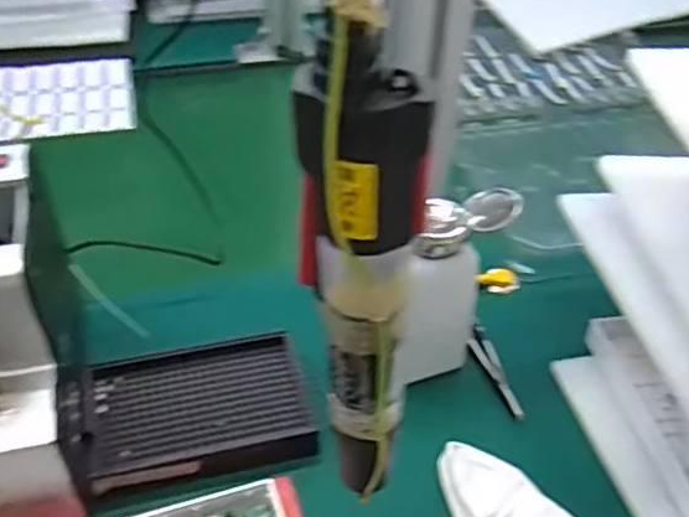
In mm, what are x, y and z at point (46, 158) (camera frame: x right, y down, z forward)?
(-292, -96, 739)

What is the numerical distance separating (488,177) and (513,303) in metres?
0.16

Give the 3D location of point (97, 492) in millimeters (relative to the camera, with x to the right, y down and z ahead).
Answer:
(-143, 136, 419)

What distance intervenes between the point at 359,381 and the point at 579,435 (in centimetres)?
23.0

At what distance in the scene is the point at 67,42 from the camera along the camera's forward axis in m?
0.87

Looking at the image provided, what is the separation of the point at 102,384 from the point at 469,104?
48.8 cm

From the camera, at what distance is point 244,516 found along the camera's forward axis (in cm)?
40.9

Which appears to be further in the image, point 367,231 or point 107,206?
point 107,206

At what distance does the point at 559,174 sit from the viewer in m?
0.69

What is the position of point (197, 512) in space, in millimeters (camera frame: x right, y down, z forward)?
(-83, 144, 408)

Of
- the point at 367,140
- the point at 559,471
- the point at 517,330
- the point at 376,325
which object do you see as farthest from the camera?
the point at 517,330

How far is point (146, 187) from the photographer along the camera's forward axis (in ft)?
2.61

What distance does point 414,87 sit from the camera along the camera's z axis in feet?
0.73

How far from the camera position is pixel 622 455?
1.487ft

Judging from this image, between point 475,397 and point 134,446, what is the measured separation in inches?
8.72

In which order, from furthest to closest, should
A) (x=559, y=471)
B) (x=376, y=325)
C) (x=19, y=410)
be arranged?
(x=559, y=471)
(x=19, y=410)
(x=376, y=325)

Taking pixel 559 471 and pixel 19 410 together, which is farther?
pixel 559 471

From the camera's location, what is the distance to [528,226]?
62.5 cm

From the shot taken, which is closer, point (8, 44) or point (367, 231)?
point (367, 231)

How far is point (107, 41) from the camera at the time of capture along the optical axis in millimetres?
872

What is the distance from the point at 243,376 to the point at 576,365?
0.754 feet

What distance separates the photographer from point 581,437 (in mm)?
465

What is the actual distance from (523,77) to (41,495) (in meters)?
0.67
